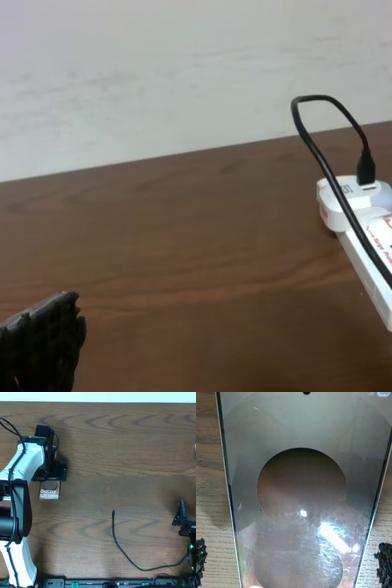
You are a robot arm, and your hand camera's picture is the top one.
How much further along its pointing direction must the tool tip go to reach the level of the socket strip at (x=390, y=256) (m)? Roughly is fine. Still 0.18 m.
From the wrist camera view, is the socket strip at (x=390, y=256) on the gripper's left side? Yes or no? No
